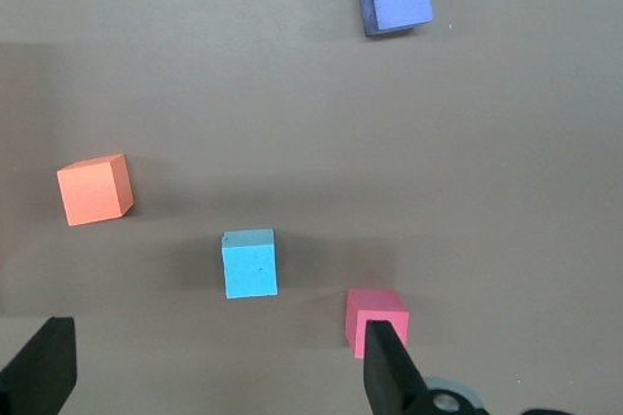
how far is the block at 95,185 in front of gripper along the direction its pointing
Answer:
14.3 inches
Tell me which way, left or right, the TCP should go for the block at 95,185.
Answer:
Left
